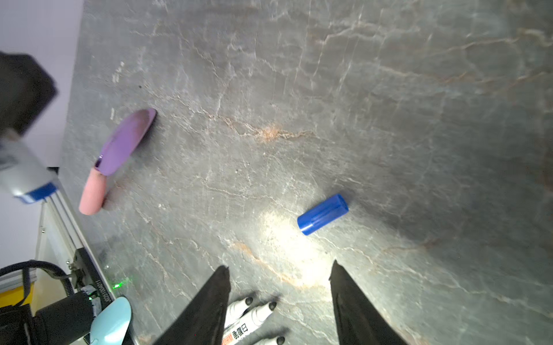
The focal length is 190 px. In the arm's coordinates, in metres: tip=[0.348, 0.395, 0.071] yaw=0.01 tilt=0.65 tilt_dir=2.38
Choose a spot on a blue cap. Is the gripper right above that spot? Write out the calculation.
Blue cap: at (323, 214)
Where the gripper would land: (314, 236)
Gap right in the image ≈ 0.010 m
Gap up in the image ≈ 0.020 m
Image right, in the arm's axes = (cos(yaw), sin(yaw)) = (cos(0.01), sin(0.01)) = (1.000, 0.010)
Image up, in the arm's axes = (-sin(yaw), cos(yaw)) = (-0.010, 1.000)
Move = gap right · image right + gap up · image up = 0.010 · (1.000, 0.010) + 0.020 · (-0.010, 1.000) = (0.010, 0.020) m
Goal = tip + move = (0.348, 0.395) + (0.010, 0.020) = (0.358, 0.415) m
Distance to move = √(0.010² + 0.020²) = 0.022 m
Lined up (within 0.02 m)? 0.022 ≥ 0.02, so no
